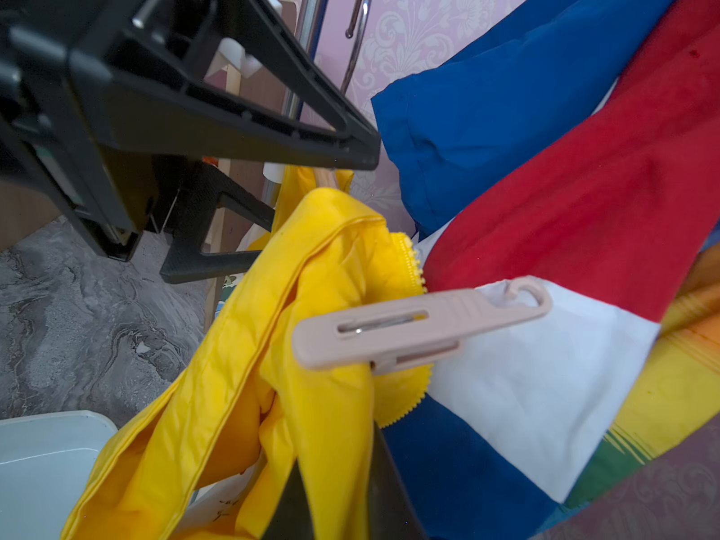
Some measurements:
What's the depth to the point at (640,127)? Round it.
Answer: around 0.15 m
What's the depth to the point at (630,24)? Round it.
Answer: around 0.18 m
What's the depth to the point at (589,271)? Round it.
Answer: around 0.14 m
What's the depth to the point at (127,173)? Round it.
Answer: around 0.09 m
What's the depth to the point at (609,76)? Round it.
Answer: around 0.19 m
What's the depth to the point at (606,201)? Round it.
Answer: around 0.14 m
